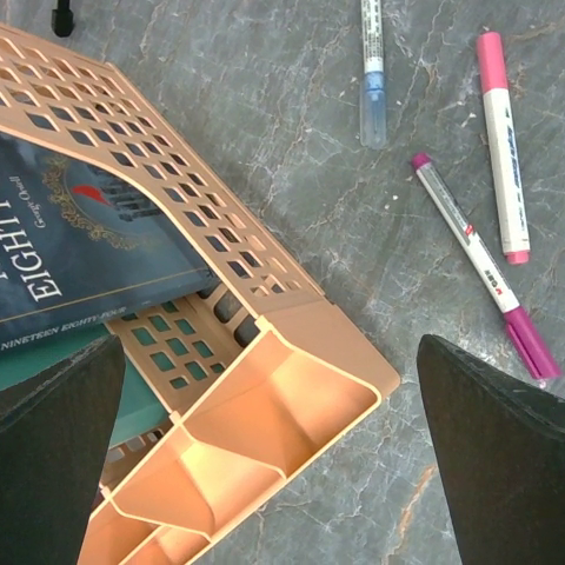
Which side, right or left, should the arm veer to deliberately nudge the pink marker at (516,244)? Right.
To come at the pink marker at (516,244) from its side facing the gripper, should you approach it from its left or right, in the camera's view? Left.
